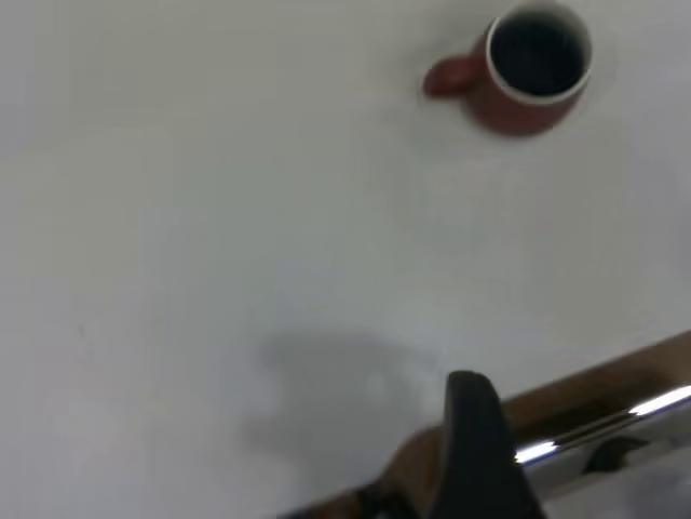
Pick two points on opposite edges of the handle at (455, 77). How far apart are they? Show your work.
Actual span ≈ 4.2 cm
Edges: (425, 77), (478, 77)
Apparent span = 478 - 425 = 53 px
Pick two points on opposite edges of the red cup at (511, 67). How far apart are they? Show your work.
Actual span ≈ 9.7 cm
Edges: (484, 32), (555, 124)
Apparent span = √((555 - 484)² + (124 - 32)²) = 116 px
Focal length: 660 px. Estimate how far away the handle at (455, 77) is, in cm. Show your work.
Depth = focal length × actual span / apparent span = 660 × 4.2 / 53 = 52.3 cm
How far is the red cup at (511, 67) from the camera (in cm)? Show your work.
Depth = focal length × actual span / apparent span = 660 × 9.7 / 116 = 55.2 cm
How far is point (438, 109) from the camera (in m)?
0.582
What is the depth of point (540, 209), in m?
0.573
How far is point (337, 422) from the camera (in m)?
0.568
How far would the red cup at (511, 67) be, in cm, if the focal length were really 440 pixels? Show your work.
Depth = focal length × actual span / apparent span = 440 × 9.7 / 116 = 36.8 cm
